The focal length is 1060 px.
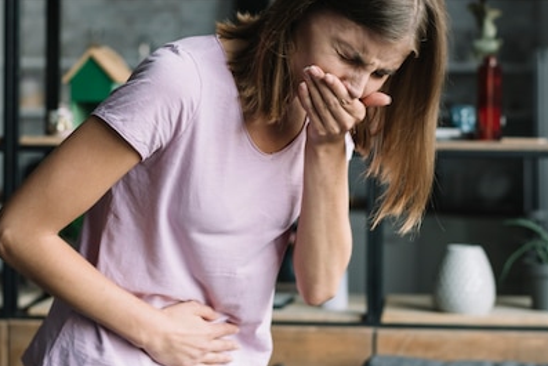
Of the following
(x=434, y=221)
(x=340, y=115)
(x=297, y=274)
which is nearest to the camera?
(x=340, y=115)

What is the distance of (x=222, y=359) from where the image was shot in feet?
4.54

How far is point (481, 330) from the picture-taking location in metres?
2.55

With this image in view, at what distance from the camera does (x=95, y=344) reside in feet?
4.39

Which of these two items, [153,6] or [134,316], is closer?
[134,316]

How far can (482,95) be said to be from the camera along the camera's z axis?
8.72ft

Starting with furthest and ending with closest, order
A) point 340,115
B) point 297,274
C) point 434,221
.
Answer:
1. point 434,221
2. point 297,274
3. point 340,115

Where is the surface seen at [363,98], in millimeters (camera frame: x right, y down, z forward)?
(113, -106, 1332)

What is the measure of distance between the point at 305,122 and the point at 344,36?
15 cm

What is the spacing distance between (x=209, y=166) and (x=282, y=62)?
0.16 m

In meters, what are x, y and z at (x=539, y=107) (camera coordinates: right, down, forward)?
(1.20, -0.34, 4.74)

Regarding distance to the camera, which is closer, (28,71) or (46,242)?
(46,242)

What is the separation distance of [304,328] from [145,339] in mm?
1279

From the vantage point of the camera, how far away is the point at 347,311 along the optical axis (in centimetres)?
268

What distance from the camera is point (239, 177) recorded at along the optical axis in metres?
1.32

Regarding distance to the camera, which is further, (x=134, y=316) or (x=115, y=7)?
(x=115, y=7)

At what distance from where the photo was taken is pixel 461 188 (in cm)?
597

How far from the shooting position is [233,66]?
132 cm

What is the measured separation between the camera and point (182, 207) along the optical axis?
51.4 inches

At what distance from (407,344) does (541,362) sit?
1.05 feet

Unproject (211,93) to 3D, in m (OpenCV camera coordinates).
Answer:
(-0.08, -0.11, 1.29)

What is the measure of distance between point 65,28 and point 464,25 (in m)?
2.39

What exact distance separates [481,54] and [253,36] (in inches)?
63.7
